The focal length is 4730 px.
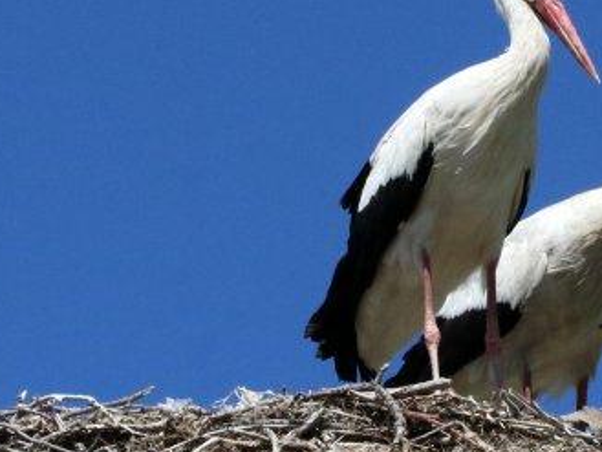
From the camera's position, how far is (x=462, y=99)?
16082 millimetres

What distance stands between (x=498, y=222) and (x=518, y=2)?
1014 millimetres

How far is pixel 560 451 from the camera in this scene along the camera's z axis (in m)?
12.6

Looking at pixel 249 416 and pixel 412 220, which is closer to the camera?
pixel 249 416

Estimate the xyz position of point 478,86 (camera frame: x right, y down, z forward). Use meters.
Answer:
(0.61, -0.47, 16.14)

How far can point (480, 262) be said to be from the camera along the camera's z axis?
16475 millimetres

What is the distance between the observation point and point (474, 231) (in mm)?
16271

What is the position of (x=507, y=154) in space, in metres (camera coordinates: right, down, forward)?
(0.71, -0.24, 16.17)

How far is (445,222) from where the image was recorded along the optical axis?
16165 millimetres

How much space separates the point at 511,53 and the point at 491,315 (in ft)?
3.16

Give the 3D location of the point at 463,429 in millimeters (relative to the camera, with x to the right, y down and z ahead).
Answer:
(432, 539, 12560)

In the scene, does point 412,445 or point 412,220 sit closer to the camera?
point 412,445

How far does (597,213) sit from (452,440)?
5255 millimetres

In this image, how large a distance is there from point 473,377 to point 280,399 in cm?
491

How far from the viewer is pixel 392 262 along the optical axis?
53.6ft

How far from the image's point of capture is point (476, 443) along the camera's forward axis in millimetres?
12411

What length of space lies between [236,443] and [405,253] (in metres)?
4.22

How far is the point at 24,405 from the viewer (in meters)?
12.6

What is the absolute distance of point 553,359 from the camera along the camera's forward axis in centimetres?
1780

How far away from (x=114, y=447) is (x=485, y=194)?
13.2 feet

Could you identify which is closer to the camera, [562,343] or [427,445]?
[427,445]
